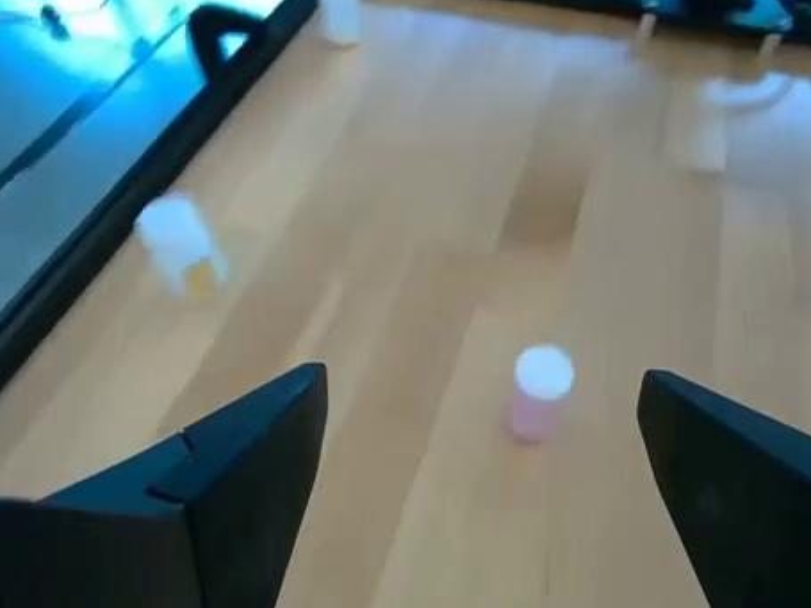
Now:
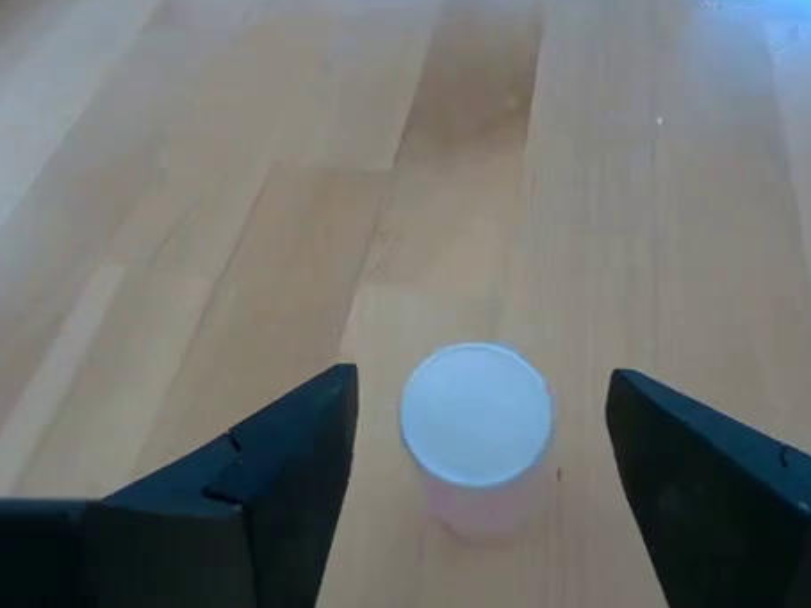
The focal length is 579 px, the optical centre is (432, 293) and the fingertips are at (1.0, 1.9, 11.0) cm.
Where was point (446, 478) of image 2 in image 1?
[533, 397]
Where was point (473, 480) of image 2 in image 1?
[543, 399]
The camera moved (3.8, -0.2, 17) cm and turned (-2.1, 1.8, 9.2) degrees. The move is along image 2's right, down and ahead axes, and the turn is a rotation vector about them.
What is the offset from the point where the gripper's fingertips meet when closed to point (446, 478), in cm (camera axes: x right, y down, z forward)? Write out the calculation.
In image 1: (533, 397)
Lens distortion: small
Without the rotation = (533, 397) rotated by (2.1, -1.8, -9.2) degrees = (527, 359)
Shift in y = 359 - 478 = -119 px
Pixels from centre = 359 - 293 = 66 px
Depth = (focal length * move down - pixels from centre * move ahead) / shift = (579 * (-0.2) - 66 * 17) / (-119) = (-115.8 - 1122) / (-119) = -1237.8 / (-119) = 10.4 cm
Right of the camera = (x - centre x) * depth / focal length = (446 - 432) * 10.4 / 579 = 0.3 cm
Down from the camera = (y - centre y) * depth / focal length = (478 - 293) * 10.4 / 579 = 3.3 cm
Offset = (right, down, depth) - fingertips = (0.3, 3.3, 10.4) - (1.0, 1.9, 11.0) = (-0.7, 1.4, -0.6) cm
Between the fingers? maybe
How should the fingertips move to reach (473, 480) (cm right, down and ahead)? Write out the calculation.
In image 1: (543, 399)
Lens distortion: small
Without the rotation = (543, 399) rotated by (2.1, -1.8, -9.2) degrees = (537, 359)
Shift in y = 359 - 480 = -121 px
Pixels from centre = 359 - 293 = 66 px
Depth = (focal length * move down - pixels from centre * move ahead) / shift = (579 * (-0.2) - 66 * 17) / (-121) = (-115.8 - 1122) / (-121) = -1237.8 / (-121) = 10.2 cm
Right of the camera = (x - centre x) * depth / focal length = (473 - 432) * 10.2 / 579 = 0.7 cm
Down from the camera = (y - centre y) * depth / focal length = (480 - 293) * 10.2 / 579 = 3.3 cm
Offset = (right, down, depth) - fingertips = (0.7, 3.3, 10.2) - (1.0, 1.9, 11.0) = (-0.3, 1.4, -0.8) cm
Between the fingers? maybe
